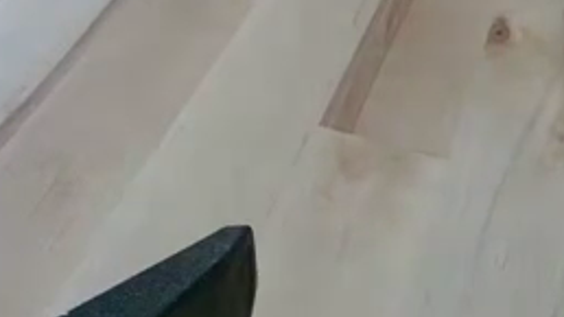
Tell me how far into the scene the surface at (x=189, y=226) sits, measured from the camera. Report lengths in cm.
21 cm
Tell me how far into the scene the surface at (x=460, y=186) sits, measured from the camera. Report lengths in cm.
22 cm
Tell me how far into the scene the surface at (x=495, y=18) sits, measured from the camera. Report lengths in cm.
26 cm
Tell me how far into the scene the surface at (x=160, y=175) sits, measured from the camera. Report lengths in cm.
22 cm
